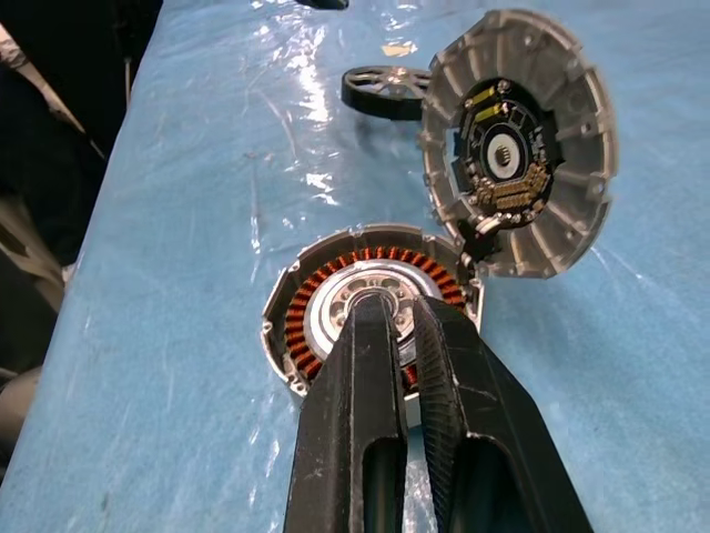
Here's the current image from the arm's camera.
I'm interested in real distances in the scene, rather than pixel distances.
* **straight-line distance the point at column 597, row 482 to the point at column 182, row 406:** 7 in
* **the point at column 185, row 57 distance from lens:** 21 in
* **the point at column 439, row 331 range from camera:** 3 in
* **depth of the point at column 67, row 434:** 8 in
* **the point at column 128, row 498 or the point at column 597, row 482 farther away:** the point at column 128, row 498
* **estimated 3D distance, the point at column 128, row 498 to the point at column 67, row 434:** 2 in
